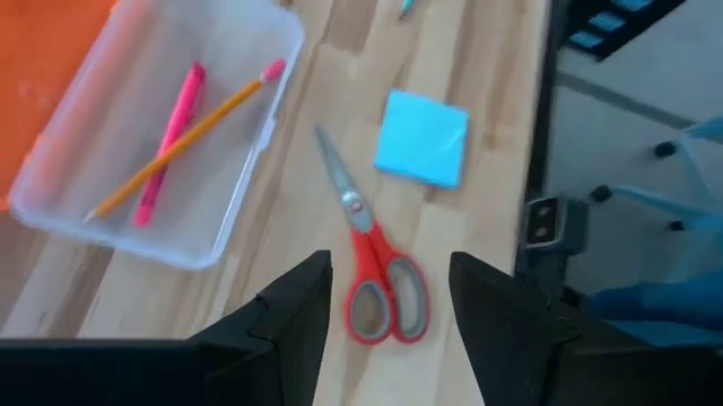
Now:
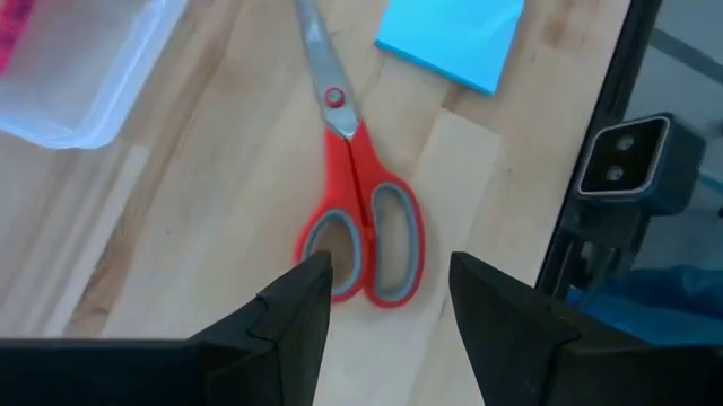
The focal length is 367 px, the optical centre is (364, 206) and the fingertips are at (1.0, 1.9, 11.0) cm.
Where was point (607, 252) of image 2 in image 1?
[547, 281]
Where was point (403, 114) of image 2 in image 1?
[400, 210]
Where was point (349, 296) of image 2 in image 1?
[383, 338]
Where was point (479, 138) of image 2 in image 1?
[452, 218]
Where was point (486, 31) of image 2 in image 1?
[445, 147]
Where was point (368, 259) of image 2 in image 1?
[393, 311]
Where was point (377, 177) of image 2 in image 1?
[390, 255]
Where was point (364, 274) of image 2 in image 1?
[391, 322]
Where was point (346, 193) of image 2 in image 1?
[371, 269]
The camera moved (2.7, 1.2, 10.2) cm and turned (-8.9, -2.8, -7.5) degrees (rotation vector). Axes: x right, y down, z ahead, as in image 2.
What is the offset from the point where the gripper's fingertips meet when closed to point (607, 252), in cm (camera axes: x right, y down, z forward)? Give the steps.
Match in image 1: (547, 281)
Lens distortion: small
Without the rotation = (547, 281) rotated by (8.9, 2.8, 7.5) degrees = (557, 249)
Disparity in x = 557 - 607 = -50 px
Pixels from centre = 557 - 364 = 193 px
Depth = (focal length · move right - pixels from centre · move ahead) / disparity = (367 · 2.7 - 193 · 10.2) / (-50) = (990.9 - 1968.6) / (-50) = -977.7 / (-50) = 19.6 cm
Right of the camera = (x - centre x) · depth / focal length = (607 - 364) · 19.6 / 367 = 13.0 cm
Down from the camera = (y - centre y) · depth / focal length = (252 - 206) · 19.6 / 367 = 2.5 cm
Offset = (right, down, depth) - fingertips = (13.0, 2.5, 19.6) - (1.0, 1.9, 11.0) = (12.0, 0.6, 8.6) cm
Between the fingers? no
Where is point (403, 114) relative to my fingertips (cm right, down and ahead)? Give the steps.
Match in image 1: (400, 210)
Lens distortion: small
Without the rotation = (400, 210) rotated by (8.9, 2.8, 7.5) degrees = (422, 159)
Disparity in y = 159 - 114 = 45 px
Pixels from centre = 159 - 206 = -47 px
Depth = (focal length · move down - pixels from centre · move ahead) / disparity = (367 · 1.2 - (-47) · 10.2) / 45 = (440.4 - (-479.4)) / 45 = 919.8 / 45 = 20.4 cm
Right of the camera = (x - centre x) · depth / focal length = (403 - 364) · 20.4 / 367 = 2.2 cm
Down from the camera = (y - centre y) · depth / focal length = (114 - 206) · 20.4 / 367 = -5.1 cm
Offset = (right, down, depth) - fingertips = (2.2, -5.1, 20.4) - (1.0, 1.9, 11.0) = (1.2, -7.0, 9.4) cm
Between the fingers? no
